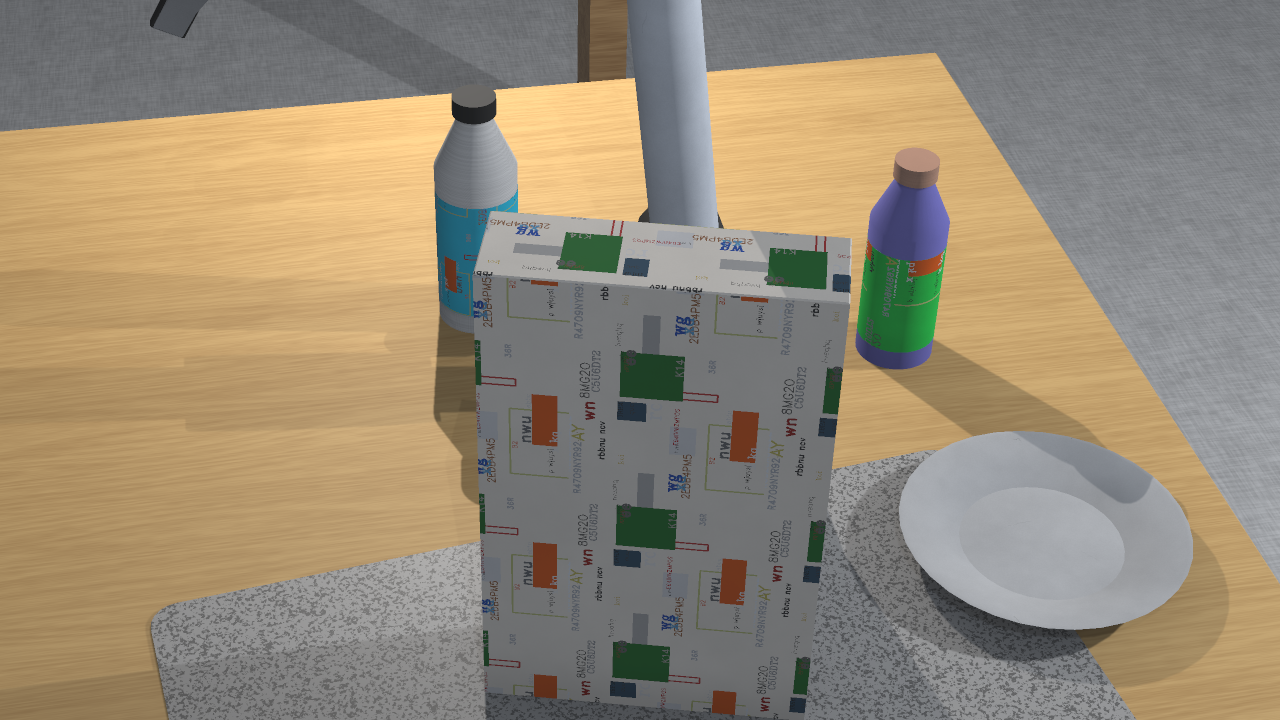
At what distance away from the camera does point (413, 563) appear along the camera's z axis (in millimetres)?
1270

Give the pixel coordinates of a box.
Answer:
(655, 458)

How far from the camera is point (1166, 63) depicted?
10.385ft

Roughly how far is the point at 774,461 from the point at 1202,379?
161.3 centimetres

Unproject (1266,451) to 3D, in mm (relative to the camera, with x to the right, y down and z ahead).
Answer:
(744, 109, 2437)

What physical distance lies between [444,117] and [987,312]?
486 mm

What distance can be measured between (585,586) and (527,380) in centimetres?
14.5

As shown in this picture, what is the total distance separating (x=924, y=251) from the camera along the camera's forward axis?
1378 mm

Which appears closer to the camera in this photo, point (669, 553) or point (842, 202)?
point (669, 553)

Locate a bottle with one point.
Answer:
(469, 196)

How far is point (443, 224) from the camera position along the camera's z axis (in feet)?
4.634

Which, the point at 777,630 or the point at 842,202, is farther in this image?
the point at 842,202

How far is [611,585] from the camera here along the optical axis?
3.686 ft

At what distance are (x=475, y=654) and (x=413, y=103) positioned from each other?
0.634 m

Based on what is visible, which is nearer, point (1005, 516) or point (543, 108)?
point (1005, 516)

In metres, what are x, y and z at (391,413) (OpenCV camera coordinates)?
(-0.168, 0.036, 1.386)

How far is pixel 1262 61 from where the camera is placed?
3178mm

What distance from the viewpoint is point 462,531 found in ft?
4.251

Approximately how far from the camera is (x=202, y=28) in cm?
317.1
